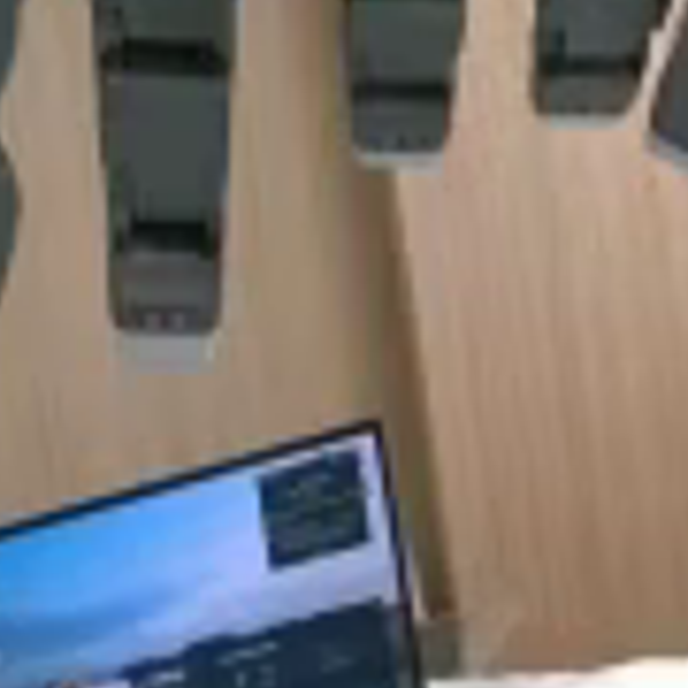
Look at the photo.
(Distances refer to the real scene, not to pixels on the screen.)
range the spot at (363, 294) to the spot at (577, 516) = 0.71 metres
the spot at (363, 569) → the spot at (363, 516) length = 0.04 metres
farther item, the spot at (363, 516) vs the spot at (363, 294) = The spot at (363, 294)
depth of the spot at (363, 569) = 1.06 metres
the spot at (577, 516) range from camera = 2.61 metres
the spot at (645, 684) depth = 1.19 metres
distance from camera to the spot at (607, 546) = 2.62 metres
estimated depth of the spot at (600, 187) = 2.70 metres
